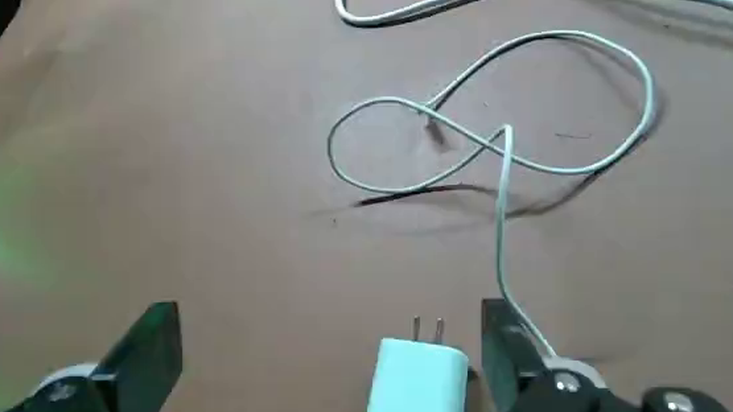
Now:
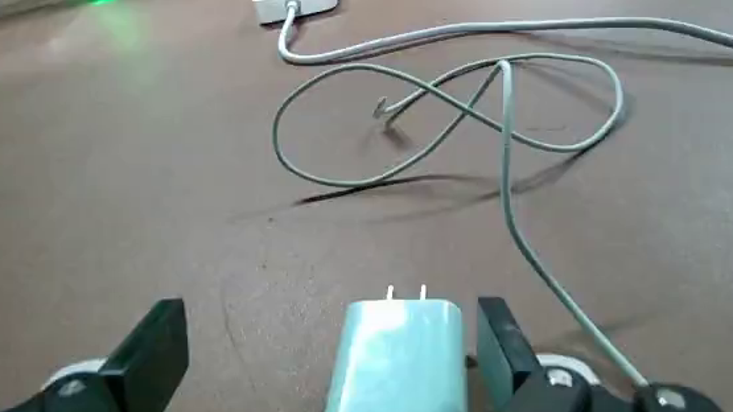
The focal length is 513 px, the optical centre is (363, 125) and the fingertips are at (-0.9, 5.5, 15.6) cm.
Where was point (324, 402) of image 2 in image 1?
[365, 411]
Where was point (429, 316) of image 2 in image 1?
[440, 363]
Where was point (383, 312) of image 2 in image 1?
[406, 351]
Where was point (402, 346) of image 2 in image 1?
[418, 384]
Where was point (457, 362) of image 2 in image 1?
[458, 404]
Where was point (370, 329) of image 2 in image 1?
[396, 367]
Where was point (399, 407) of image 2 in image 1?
out of view
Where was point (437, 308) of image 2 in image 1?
[447, 356]
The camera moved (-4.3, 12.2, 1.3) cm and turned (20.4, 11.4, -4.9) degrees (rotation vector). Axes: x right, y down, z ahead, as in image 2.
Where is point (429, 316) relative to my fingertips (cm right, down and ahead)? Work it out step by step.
In image 1: (440, 363)
Lens distortion: small
Corrected for the turn = (440, 363) rotated by (-20.4, -11.4, 4.9) degrees = (308, 643)
Shift in y = 643 - 316 = 327 px
Pixels from centre = 643 - 125 = 518 px
Depth = (focal length * move down - pixels from centre * move ahead) / shift = (513 * 12.2 - 518 * 1.3) / 327 = (6258.6 - 673.4) / 327 = 5585.2 / 327 = 17.1 cm
Right of the camera = (x - centre x) * depth / focal length = (429 - 363) * 17.1 / 513 = 2.2 cm
Down from the camera = (y - centre y) * depth / focal length = (316 - 125) * 17.1 / 513 = 6.4 cm
Offset = (right, down, depth) - fingertips = (2.2, 6.4, 17.1) - (-0.9, 5.5, 15.6) = (3.1, 0.9, 1.5) cm
Would closing now pinch that exact spot? maybe
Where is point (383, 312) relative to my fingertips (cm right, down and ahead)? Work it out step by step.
In image 1: (406, 351)
Lens distortion: small
Corrected for the turn = (406, 351) rotated by (-20.4, -11.4, 4.9) degrees = (266, 626)
Shift in y = 626 - 312 = 314 px
Pixels from centre = 626 - 125 = 501 px
Depth = (focal length * move down - pixels from centre * move ahead) / shift = (513 * 12.2 - 501 * 1.3) / 314 = (6258.6 - 651.3) / 314 = 5607.3 / 314 = 17.9 cm
Right of the camera = (x - centre x) * depth / focal length = (383 - 363) * 17.9 / 513 = 0.7 cm
Down from the camera = (y - centre y) * depth / focal length = (312 - 125) * 17.9 / 513 = 6.5 cm
Offset = (right, down, depth) - fingertips = (0.7, 6.5, 17.9) - (-0.9, 5.5, 15.6) = (1.6, 1.0, 2.3) cm
Would closing now pinch that exact spot? no
